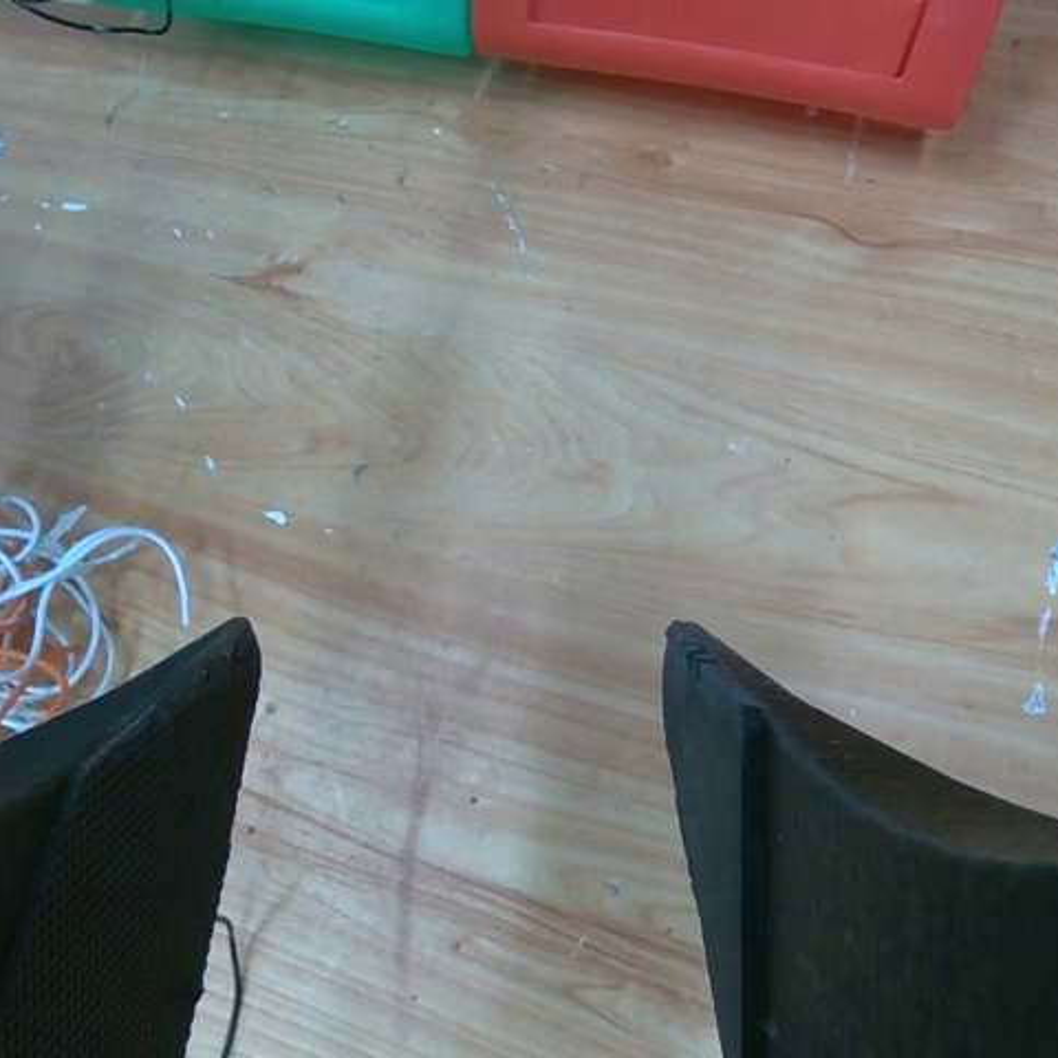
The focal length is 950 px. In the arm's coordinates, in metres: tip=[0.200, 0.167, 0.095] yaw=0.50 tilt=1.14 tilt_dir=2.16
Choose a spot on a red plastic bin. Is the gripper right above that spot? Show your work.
Red plastic bin: at (876, 60)
Spot straight below the gripper: (544, 695)
Error right in the image: about 0.084 m
Error up in the image: about 0.137 m
Image right, in the arm's axes = (cos(yaw), sin(yaw)) = (cos(0.50), sin(0.50)) = (0.878, 0.479)
Image up, in the arm's axes = (-sin(yaw), cos(yaw)) = (-0.479, 0.878)
Move = error right * image right + error up * image up = 0.084 * (0.878, 0.479) + 0.137 * (-0.479, 0.878) = (0.008, 0.161) m
Goal = tip + move = (0.200, 0.167) + (0.008, 0.161) = (0.208, 0.328) m
Distance to move = sqrt(0.008^2 + 0.161^2) = 0.161 m
Lined up (within 0.02 m)? 0.161 >= 0.02, so no
